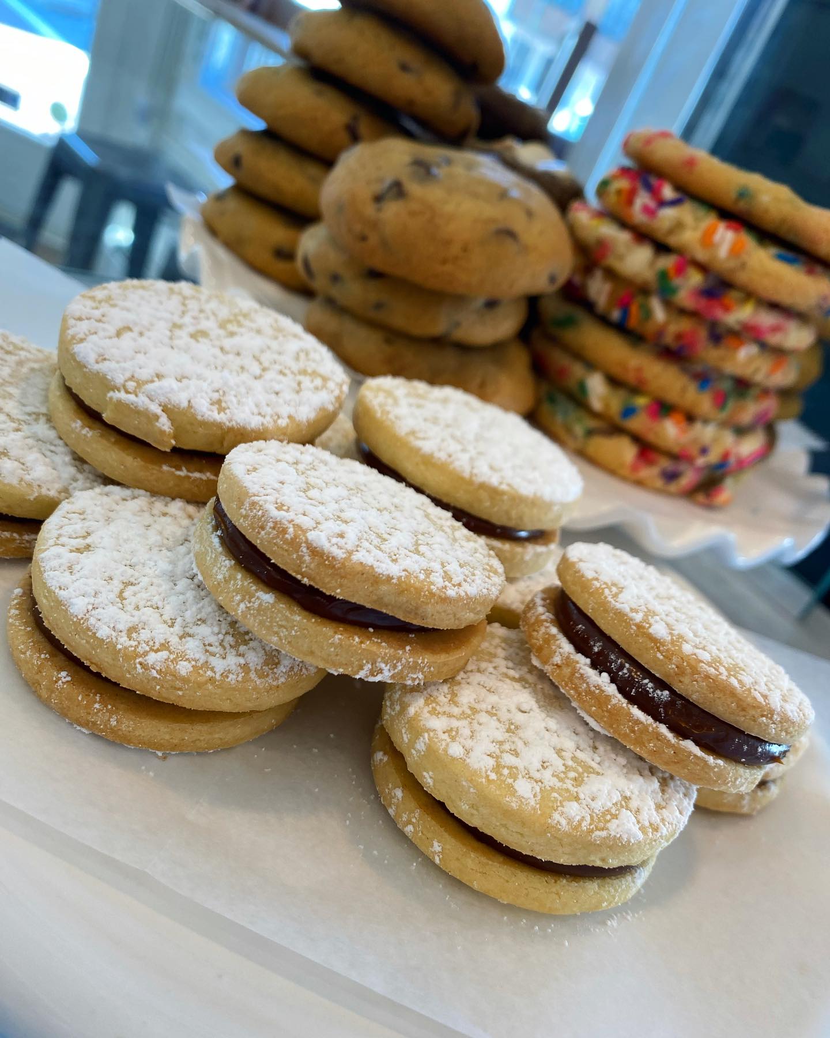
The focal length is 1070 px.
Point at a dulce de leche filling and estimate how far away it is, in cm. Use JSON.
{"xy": [660, 692], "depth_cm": 21.3}
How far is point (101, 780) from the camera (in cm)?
19.7
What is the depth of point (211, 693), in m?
0.201
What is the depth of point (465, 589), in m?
0.208
